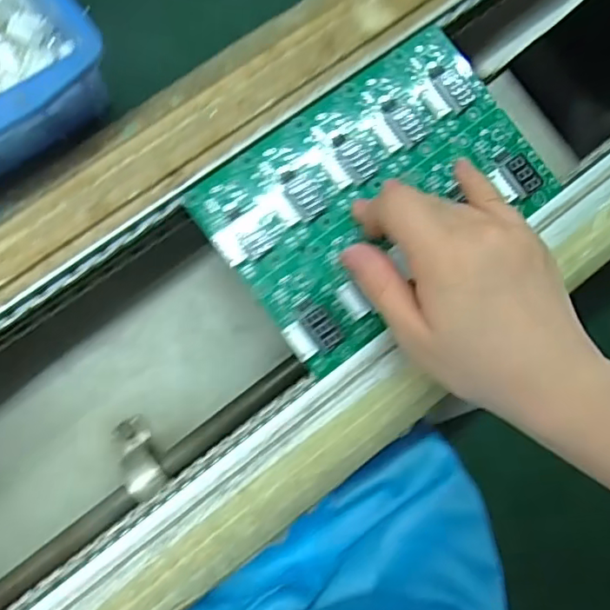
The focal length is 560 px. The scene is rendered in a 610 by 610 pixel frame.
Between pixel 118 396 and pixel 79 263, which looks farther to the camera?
pixel 118 396

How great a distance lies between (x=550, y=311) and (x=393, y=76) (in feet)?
0.547

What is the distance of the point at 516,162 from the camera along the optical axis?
324 mm

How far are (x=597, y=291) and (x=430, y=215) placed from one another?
108.9 cm

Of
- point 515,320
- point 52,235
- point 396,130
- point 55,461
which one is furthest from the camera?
point 55,461

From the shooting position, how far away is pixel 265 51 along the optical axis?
309 millimetres

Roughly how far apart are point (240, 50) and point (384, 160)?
0.100 m

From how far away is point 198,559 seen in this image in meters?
0.277

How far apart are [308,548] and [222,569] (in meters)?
0.165

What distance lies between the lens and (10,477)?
1.237 ft

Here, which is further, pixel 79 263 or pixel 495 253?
pixel 79 263

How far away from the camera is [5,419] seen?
1.257ft

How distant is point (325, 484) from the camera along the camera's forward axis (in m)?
0.293

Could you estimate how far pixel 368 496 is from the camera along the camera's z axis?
45.7 cm

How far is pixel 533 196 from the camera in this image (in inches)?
13.07

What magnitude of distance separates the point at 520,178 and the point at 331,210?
112mm

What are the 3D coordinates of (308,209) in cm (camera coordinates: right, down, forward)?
(0.2, -5.3, 31.2)

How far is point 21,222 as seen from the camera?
285 millimetres

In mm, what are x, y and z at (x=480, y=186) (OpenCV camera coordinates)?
(90, -61, 288)

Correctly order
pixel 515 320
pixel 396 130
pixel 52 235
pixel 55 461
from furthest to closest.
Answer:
pixel 55 461 → pixel 396 130 → pixel 52 235 → pixel 515 320

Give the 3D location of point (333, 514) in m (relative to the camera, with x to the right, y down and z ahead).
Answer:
(0.022, 0.165, 0.440)

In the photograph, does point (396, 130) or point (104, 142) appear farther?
point (396, 130)

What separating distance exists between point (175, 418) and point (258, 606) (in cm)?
14.4
